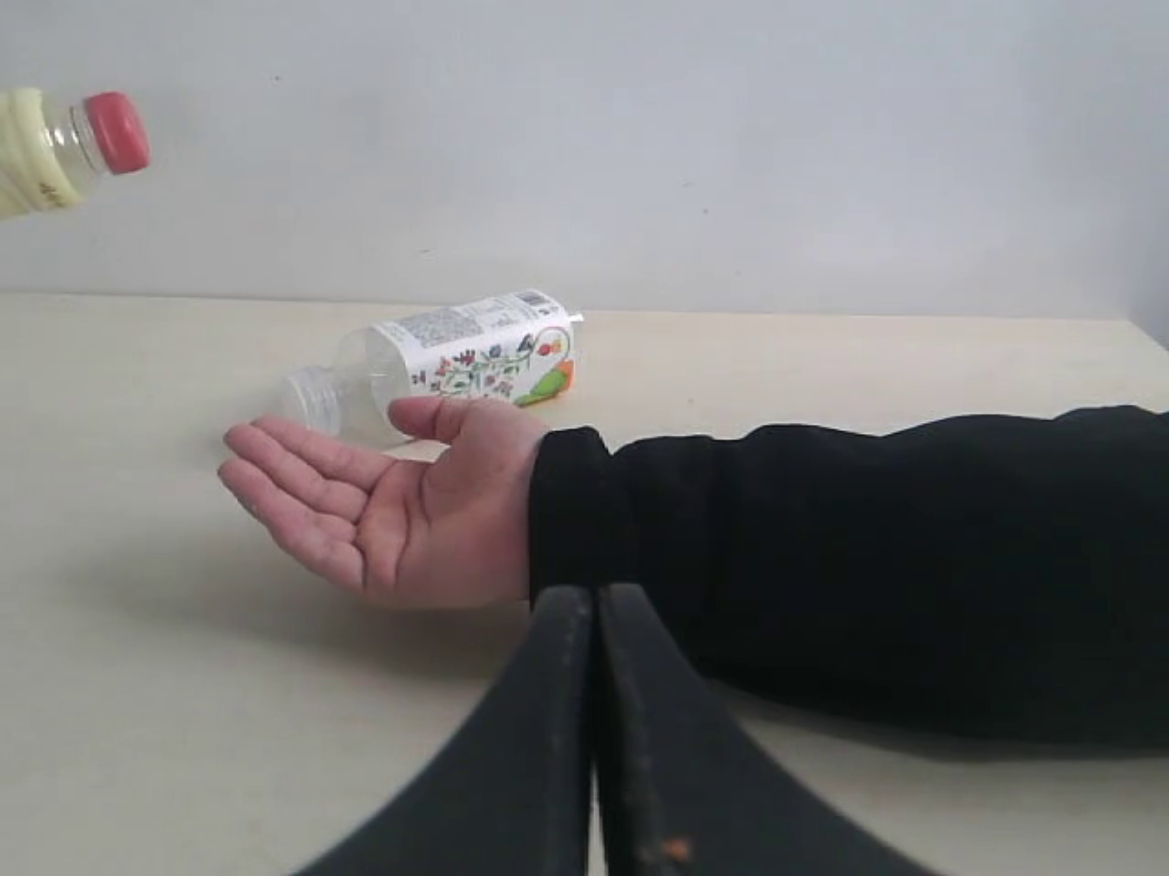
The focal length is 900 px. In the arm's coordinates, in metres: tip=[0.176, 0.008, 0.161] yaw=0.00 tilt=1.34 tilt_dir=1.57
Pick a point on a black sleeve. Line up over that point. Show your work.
Black sleeve: at (842, 548)
Spot straight below the gripper: below the image
Error right in the image ≈ 0.088 m
Error up in the image ≈ 0.137 m
Image right, in the arm's axes = (cos(yaw), sin(yaw)) = (cos(0.00), sin(0.00)) = (1.000, 0.000)
Image up, in the arm's axes = (-sin(yaw), cos(yaw)) = (0.000, 1.000)
Move = error right × image right + error up × image up = 0.088 × (1.000, 0.000) + 0.137 × (0.000, 1.000) = (0.088, 0.137) m
Goal = tip + move = (0.176, 0.008) + (0.088, 0.137) = (0.264, 0.145) m
Distance to move = √(0.088² + 0.137²) = 0.163 m
Lined up before the move (within 0.02 m)? 0.163 ≥ 0.02, so no
